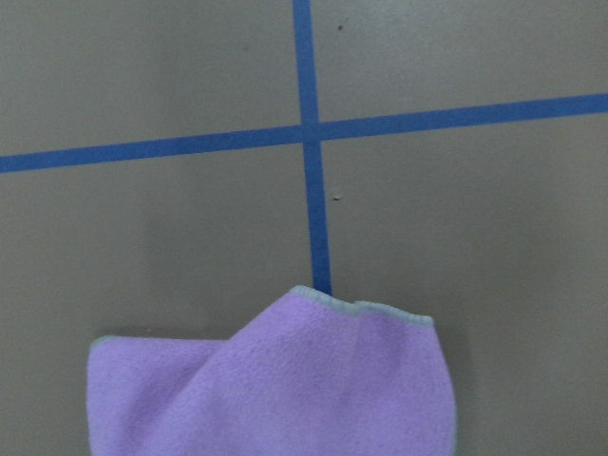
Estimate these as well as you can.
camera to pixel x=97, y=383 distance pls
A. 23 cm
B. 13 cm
A.

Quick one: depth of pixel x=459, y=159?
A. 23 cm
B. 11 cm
A.

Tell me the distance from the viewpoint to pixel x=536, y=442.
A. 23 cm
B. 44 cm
A.

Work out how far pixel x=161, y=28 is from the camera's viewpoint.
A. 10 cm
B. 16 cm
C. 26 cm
C.

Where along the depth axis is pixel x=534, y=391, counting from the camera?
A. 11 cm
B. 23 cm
B.

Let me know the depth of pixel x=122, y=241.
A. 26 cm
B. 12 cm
A.

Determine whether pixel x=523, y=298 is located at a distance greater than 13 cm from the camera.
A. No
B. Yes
B.

